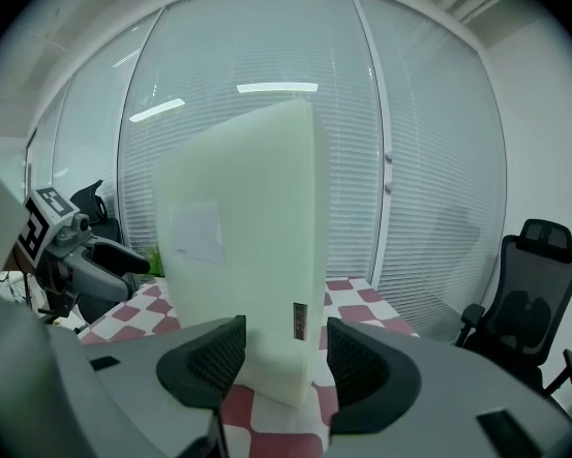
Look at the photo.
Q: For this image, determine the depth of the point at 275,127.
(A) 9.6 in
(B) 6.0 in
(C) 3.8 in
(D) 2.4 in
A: (C) 3.8 in
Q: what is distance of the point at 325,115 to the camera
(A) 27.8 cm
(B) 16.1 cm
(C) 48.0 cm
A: (C) 48.0 cm
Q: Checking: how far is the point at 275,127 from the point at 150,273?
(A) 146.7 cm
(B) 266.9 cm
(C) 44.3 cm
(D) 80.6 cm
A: (C) 44.3 cm
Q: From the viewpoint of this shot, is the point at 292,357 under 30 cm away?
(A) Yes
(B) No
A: (A) Yes
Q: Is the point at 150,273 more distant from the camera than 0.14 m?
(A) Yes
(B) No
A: (A) Yes
